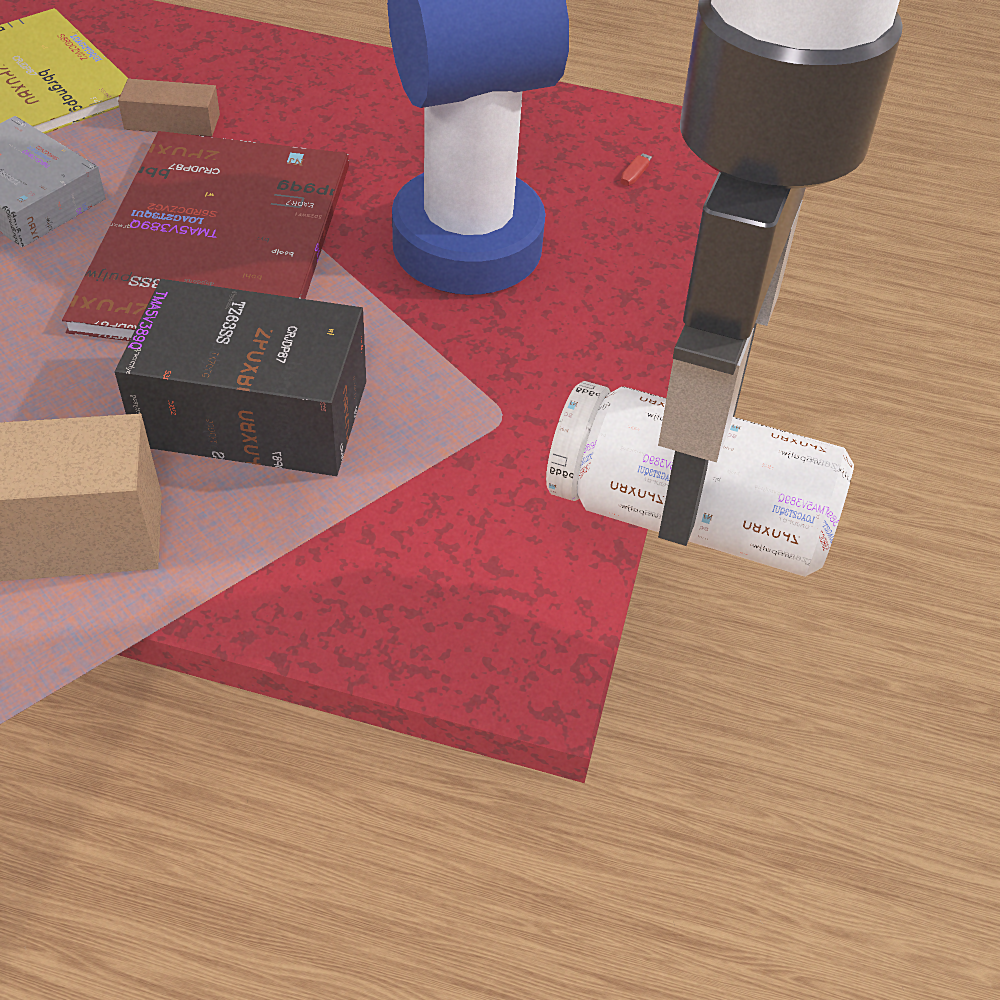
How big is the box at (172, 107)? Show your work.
Physical span ≈ 6.9 cm
Opposite edges: (119, 103), (218, 111)
Span in pixels = √((218 − 119)² + (111 − 103)²) = 99 px
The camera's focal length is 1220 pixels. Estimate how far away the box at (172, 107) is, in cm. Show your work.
Distance from the camera = focal length × physical span ÷ span in pixels = 1220 × 6.9 ÷ 99 = 85.0 cm
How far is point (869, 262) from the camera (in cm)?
182.0
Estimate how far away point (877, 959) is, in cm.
116.2
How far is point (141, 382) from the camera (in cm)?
65.0
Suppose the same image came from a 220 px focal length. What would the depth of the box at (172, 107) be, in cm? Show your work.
Distance from the camera = focal length × physical span ÷ span in pixels = 220 × 6.9 ÷ 99 = 15.3 cm
